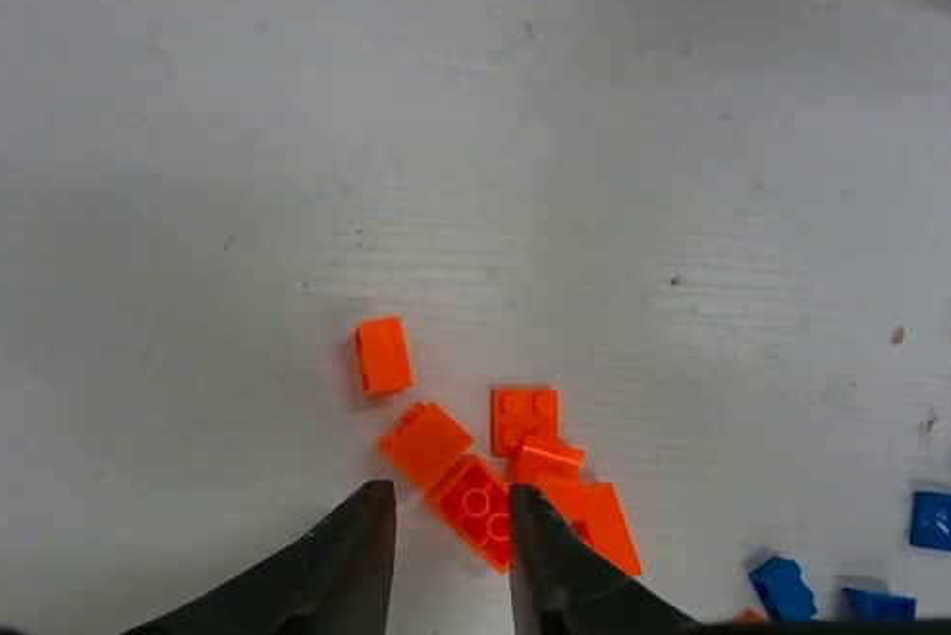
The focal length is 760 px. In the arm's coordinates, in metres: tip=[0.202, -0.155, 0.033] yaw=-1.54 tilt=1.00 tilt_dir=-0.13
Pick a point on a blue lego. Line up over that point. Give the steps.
Blue lego: at (946, 522)
Spot straight below the gripper: (442, 496)
Offset right in the image ≈ 0.143 m
Offset up in the image ≈ -0.009 m
Image right, in the arm's axes = (cos(yaw), sin(yaw)) = (cos(-1.54), sin(-1.54)) = (0.031, -1.000)
Image up, in the arm's axes = (-sin(yaw), cos(yaw)) = (1.000, 0.031)
Move = offset right × image right + offset up × image up = 0.143 × (0.031, -1.000) + (-0.009) × (1.000, 0.031) = (-0.005, -0.143) m
Goal = tip + move = (0.202, -0.155) + (-0.005, -0.143) = (0.197, -0.298) m
Length of the move = √((-0.005)² + (-0.143)²) = 0.143 m
Lined up before the move (within 0.02 m)? 0.143 ≥ 0.02, so no
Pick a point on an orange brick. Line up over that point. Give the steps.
Orange brick: at (423, 444)
Spot straight below the gripper: (442, 496)
Offset right in the image ≈ -0.005 m
Offset up in the image ≈ 0.011 m
Image right, in the arm's axes = (cos(yaw), sin(yaw)) = (cos(-1.54), sin(-1.54)) = (0.031, -1.000)
Image up, in the arm's axes = (-sin(yaw), cos(yaw)) = (1.000, 0.031)
Move = offset right × image right + offset up × image up = -0.005 × (0.031, -1.000) + 0.011 × (1.000, 0.031) = (0.011, 0.005) m
Goal = tip + move = (0.202, -0.155) + (0.011, 0.005) = (0.213, -0.150) m
Length of the move = √(0.011² + 0.005²) = 0.012 m
Lined up before the move (within 0.02 m)? 0.012 < 0.02, so yes
